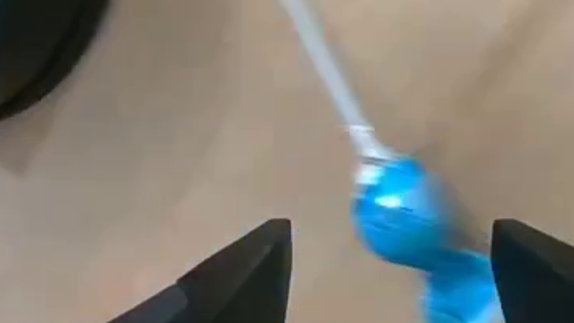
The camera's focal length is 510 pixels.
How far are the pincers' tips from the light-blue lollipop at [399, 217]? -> 10mm
